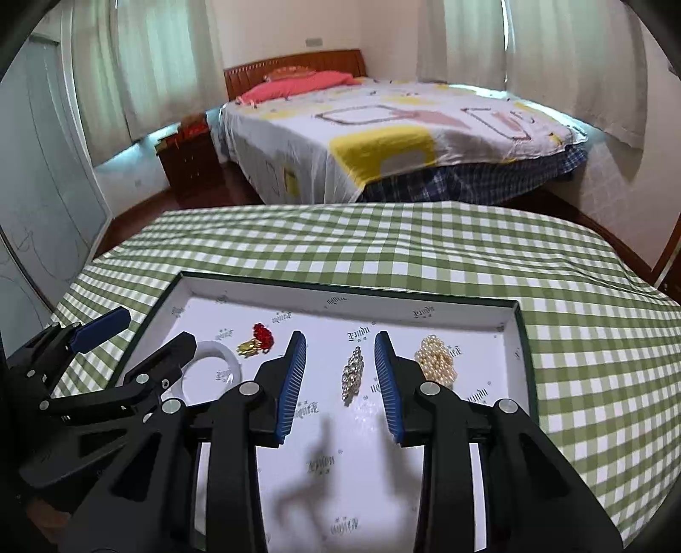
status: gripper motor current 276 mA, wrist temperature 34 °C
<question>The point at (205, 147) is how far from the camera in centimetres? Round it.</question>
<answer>164</answer>
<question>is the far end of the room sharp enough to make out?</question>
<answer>yes, the background is a little soft but you can still make it out easily.</answer>
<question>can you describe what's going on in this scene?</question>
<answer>black gripper fingers with blue pads are reaching over a shallow white box with a dark green rim, which holds a few small trinkets and a white ring. the box sits on a checked cloth in a bedroom. behind it there's a bed with a patterned cover, a dark nightstand and pale curtains.</answer>
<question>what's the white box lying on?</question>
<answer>a green and white checked cloth</answer>
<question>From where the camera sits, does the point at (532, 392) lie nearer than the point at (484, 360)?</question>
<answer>Yes.</answer>
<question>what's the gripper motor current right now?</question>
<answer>the gripper motor current is 276 mA.</answer>
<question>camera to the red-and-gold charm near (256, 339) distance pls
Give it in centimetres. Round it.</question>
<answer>21</answer>
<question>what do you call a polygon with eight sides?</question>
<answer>an octagon</answer>
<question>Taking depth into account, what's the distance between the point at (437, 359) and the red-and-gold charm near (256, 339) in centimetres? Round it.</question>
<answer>15</answer>
